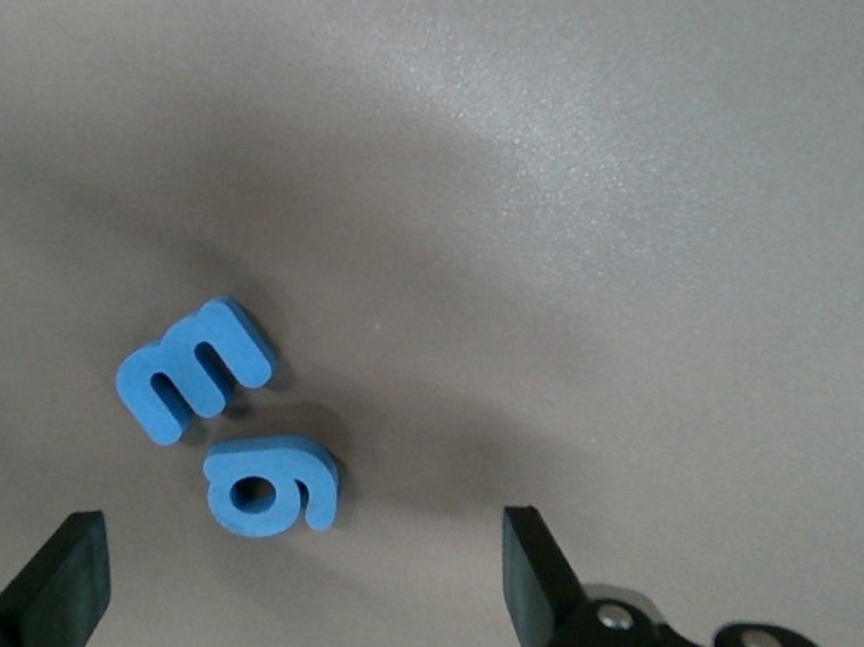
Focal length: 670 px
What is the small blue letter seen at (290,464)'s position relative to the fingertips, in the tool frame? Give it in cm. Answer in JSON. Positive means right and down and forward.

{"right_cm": -0.4, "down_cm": -1.3, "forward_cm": 0.4}

